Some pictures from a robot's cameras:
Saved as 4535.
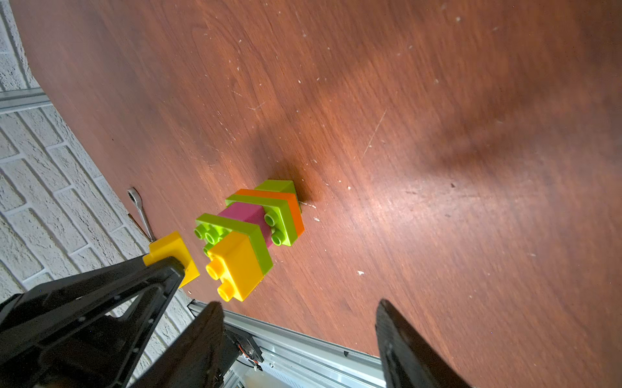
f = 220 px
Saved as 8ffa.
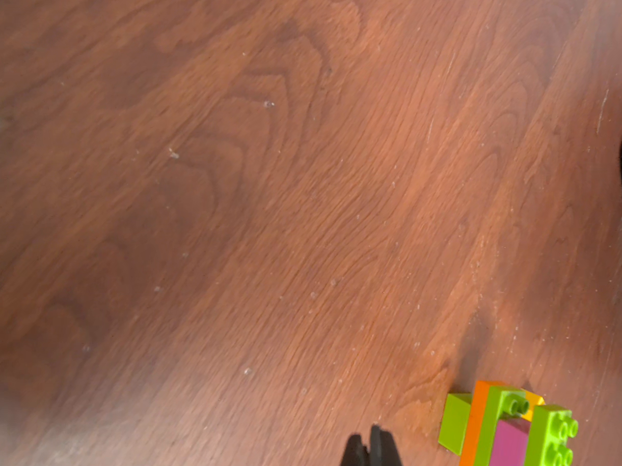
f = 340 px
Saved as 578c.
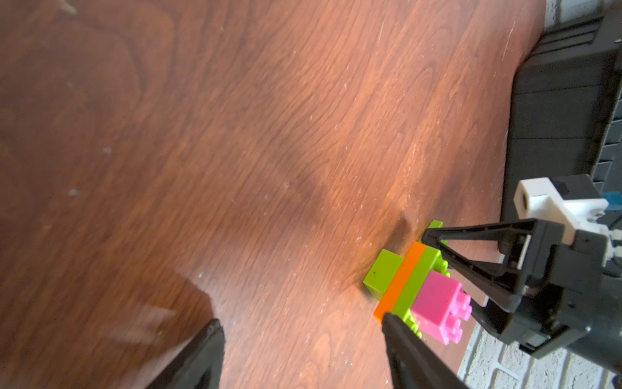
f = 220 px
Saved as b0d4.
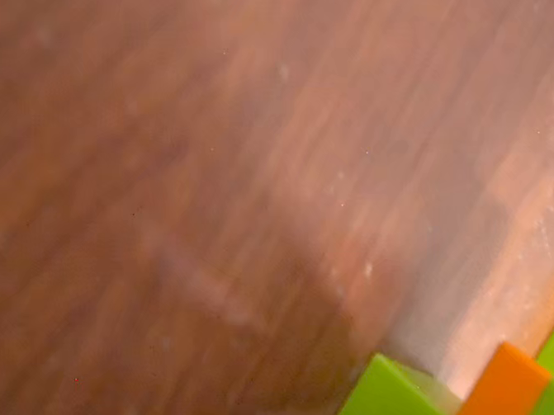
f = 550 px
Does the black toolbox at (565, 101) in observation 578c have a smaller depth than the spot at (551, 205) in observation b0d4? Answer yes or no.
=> no
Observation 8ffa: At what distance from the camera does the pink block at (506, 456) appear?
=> 0.179 m
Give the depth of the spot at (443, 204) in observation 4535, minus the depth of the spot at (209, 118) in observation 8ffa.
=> -0.026 m
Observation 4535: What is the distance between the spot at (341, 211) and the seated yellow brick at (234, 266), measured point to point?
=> 0.083 m
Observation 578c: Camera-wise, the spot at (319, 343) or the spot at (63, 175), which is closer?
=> the spot at (63, 175)
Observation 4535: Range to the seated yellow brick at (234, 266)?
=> 0.123 m
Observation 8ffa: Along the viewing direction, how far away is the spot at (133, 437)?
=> 0.137 m
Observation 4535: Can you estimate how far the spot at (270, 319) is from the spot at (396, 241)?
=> 0.285 m
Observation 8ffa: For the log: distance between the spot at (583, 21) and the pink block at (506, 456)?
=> 0.363 m
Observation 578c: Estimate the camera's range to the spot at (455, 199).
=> 0.269 m
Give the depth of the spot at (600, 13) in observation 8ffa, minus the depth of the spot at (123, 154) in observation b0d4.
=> 0.249 m
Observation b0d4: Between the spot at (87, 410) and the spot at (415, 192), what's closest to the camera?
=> the spot at (87, 410)
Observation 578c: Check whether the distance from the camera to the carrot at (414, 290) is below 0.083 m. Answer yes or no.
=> no
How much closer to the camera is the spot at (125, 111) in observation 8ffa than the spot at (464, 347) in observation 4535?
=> 0.023 m
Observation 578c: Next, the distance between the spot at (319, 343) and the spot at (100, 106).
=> 0.165 m
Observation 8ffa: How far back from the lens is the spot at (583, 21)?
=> 0.294 m
